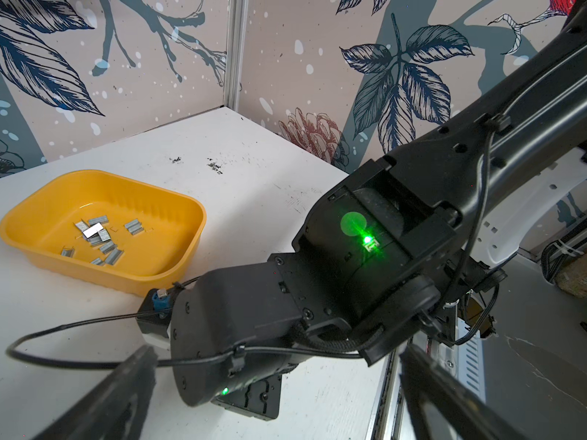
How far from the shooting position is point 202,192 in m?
0.53

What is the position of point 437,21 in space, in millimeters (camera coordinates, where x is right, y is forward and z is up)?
(297, 529, 387)

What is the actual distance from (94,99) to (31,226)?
0.32 m

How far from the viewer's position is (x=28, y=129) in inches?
17.36

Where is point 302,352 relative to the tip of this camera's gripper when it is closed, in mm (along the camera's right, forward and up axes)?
(12, 48, -21)

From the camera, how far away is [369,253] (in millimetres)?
143

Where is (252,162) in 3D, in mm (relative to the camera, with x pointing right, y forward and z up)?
(-112, 655, 144)

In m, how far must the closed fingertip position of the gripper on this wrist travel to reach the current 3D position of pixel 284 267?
0.07

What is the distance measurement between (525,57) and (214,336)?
70.9cm

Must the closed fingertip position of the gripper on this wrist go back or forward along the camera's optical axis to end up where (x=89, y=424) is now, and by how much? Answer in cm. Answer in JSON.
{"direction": "back", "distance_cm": 3.5}

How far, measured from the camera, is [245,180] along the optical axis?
596 mm

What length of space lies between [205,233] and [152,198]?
0.11m

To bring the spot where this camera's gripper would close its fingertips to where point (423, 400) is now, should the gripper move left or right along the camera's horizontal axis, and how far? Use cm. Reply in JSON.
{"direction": "right", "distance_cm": 4.9}

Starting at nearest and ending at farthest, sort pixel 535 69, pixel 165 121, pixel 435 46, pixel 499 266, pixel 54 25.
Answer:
pixel 535 69
pixel 499 266
pixel 54 25
pixel 435 46
pixel 165 121

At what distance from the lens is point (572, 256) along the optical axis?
61.1cm

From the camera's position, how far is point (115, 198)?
426 mm

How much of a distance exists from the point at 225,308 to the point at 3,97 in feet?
1.95

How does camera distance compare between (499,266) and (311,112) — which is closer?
(499,266)

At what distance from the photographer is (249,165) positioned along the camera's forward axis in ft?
2.11

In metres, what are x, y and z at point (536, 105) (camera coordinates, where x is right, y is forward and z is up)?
(0.131, 0.142, 0.058)

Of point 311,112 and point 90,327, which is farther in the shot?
point 311,112

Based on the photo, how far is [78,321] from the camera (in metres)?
0.31

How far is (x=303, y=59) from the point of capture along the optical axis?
0.70 meters

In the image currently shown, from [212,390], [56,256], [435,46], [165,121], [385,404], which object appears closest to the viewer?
[212,390]

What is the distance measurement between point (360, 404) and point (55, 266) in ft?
1.45

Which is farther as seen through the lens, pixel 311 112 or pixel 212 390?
pixel 311 112

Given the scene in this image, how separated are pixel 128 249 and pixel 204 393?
1.151 feet
